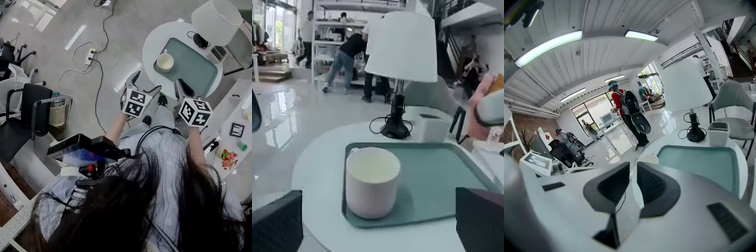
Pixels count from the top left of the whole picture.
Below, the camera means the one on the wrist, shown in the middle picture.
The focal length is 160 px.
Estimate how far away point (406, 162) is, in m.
0.387
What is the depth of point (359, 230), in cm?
21.4
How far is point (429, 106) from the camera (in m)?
1.254
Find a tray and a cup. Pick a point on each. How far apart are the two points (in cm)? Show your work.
Tray: at (444, 184), depth ≈ 32.1 cm
Cup: at (372, 181), depth ≈ 20.0 cm
Gap in the image plane ≈ 16.6 cm
Depth gap = 32.1 − 20.0 = 12.1 cm
Distance = √(gap in the image plane² + depth gap²) = √(16.6² + 12.1²) = 20.5 cm
